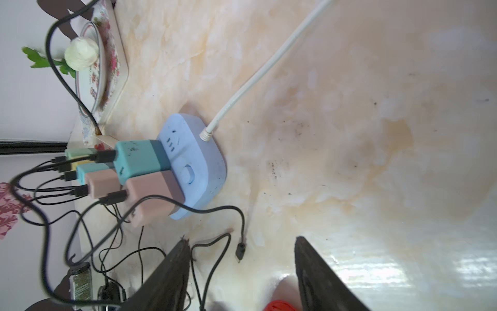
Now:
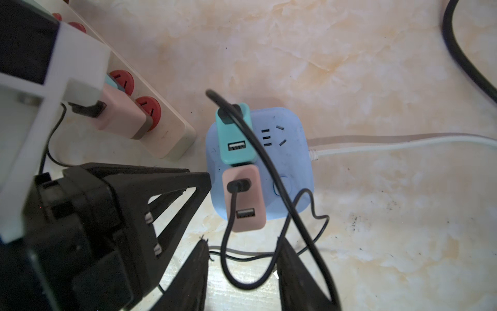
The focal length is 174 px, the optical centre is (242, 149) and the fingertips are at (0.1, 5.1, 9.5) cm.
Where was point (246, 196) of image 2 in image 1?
[128, 204]
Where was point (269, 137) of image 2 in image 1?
[171, 143]
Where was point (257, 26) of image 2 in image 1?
[158, 64]
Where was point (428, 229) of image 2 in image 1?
[353, 130]
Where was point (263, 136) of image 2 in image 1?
[169, 145]
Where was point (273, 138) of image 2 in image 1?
[173, 142]
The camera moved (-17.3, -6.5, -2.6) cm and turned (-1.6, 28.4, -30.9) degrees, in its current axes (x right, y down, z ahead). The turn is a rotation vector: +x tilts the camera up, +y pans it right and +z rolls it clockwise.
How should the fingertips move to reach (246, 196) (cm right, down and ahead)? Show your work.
In image 1: (128, 204)
Lens distortion: small
With the camera's turn undone = (128, 204) rotated by (1.6, -28.4, 30.9) degrees = (-104, 86)
Shift in x = -104 − 246 = -350 px
Pixels from centre = -104 − 242 = -346 px
Depth = (focal length × move right − pixels from centre × move ahead) / shift = (174 × (-17.3) − (-346) × (-2.6)) / (-350) = (-3010.2 − 899.6) / (-350) = -3909.8 / (-350) = 11.2 cm
Right of the camera ≈ 0.3 cm
Down from the camera ≈ 2.8 cm
From the fingertips = (right, down, depth) − fingertips = (0.3, 2.8, 11.2) − (0.1, 5.1, 9.5) = (0.2, -2.3, 1.7) cm
Is that point where the fingertips would close? no
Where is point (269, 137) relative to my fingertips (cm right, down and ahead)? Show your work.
In image 1: (171, 143)
Lens distortion: small
With the camera's turn undone = (171, 143) rotated by (1.6, -28.4, 30.9) degrees = (60, 54)
Shift in x = 60 − 269 = -209 px
Pixels from centre = 60 − 242 = -182 px
Depth = (focal length × move right − pixels from centre × move ahead) / shift = (174 × (-17.3) − (-182) × (-2.6)) / (-209) = (-3010.2 − 473.2) / (-209) = -3483.4 / (-209) = 16.7 cm
Right of the camera = (x − centre x) × depth / focal length = (269 − 242) × 16.7 / 174 = 2.6 cm
Down from the camera = (y − centre y) × depth / focal length = (137 − 149) × 16.7 / 174 = -1.2 cm
From the fingertips = (right, down, depth) − fingertips = (2.6, -1.2, 16.7) − (0.1, 5.1, 9.5) = (2.5, -6.3, 7.2) cm
Is that point where the fingertips would close? no
